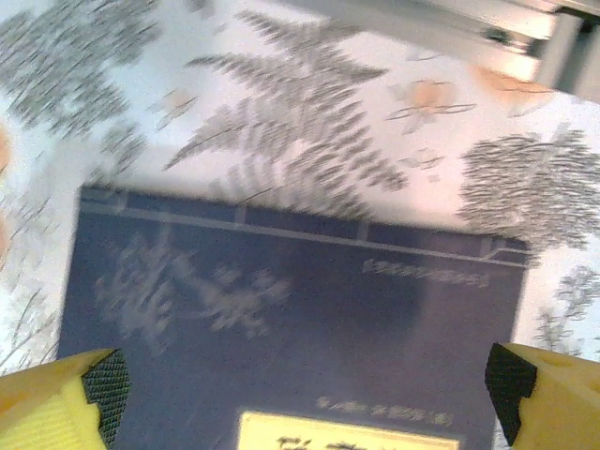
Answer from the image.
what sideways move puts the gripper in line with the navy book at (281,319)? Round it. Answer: Left: 1 cm.
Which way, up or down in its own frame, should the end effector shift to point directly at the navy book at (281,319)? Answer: Down.
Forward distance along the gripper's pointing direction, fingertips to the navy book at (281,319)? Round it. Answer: 5 cm.
